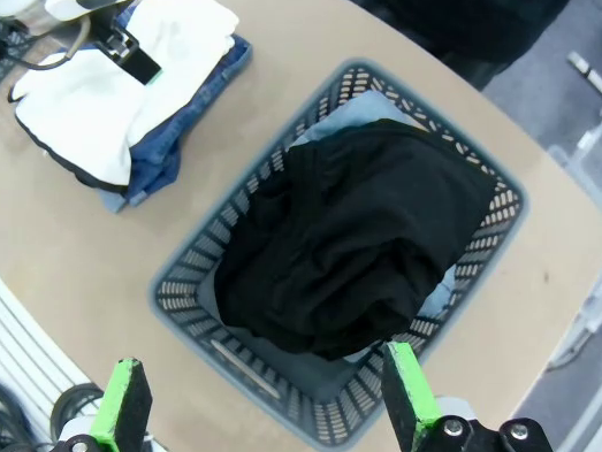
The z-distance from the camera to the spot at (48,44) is 20.2 inches.
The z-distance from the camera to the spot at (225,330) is 17.4 inches.
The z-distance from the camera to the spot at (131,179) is 18.0 inches.
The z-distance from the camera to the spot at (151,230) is 18.5 inches.
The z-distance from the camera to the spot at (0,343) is 22.7 inches.
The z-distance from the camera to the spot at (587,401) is 50.7 inches.
